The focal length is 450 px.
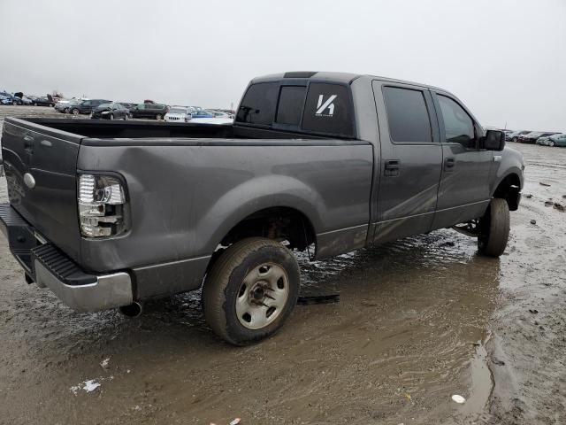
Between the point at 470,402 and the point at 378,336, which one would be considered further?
the point at 378,336

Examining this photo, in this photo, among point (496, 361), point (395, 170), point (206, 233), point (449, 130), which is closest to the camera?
point (206, 233)

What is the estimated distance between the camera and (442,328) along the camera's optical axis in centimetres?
367

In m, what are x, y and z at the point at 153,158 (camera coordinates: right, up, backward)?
(-0.70, 0.29, -2.42)

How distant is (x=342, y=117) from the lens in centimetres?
378

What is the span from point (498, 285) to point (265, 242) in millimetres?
2938

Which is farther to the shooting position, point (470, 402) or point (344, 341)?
point (344, 341)

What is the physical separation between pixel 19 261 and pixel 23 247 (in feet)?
0.31

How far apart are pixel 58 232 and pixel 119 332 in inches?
43.4

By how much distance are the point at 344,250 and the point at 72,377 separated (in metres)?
2.15

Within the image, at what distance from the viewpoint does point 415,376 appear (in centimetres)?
297

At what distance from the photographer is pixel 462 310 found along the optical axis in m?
4.04

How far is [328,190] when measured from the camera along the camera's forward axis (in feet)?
10.9

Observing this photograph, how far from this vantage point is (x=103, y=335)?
3.32 meters

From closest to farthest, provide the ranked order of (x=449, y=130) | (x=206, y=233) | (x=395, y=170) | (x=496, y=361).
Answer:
(x=206, y=233) < (x=496, y=361) < (x=395, y=170) < (x=449, y=130)

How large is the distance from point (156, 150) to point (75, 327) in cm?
179

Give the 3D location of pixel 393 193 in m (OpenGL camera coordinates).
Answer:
(0.95, 0.16, -3.86)

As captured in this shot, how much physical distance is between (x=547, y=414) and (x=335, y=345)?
137 centimetres

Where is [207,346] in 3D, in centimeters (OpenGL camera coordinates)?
(-55, -97, -323)

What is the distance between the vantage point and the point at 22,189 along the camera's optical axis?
3064mm

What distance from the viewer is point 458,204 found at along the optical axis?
4.72 meters

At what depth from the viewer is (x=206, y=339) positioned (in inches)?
131

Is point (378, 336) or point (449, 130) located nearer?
point (378, 336)
